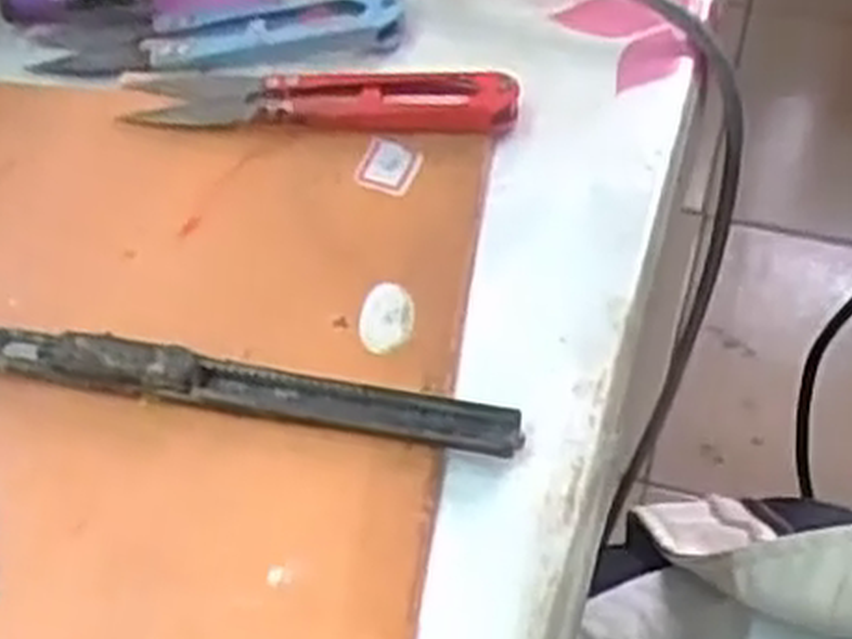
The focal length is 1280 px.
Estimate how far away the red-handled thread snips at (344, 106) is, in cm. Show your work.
Edges: (128, 88), (520, 95)
Actual span ≈ 10.2 cm
Span in the image = √((520 − 128)² + (95 − 88)²) = 392 px
Depth = focal length × actual span ÷ span in the image = 1280 × 10.2 ÷ 392 = 33.3 cm
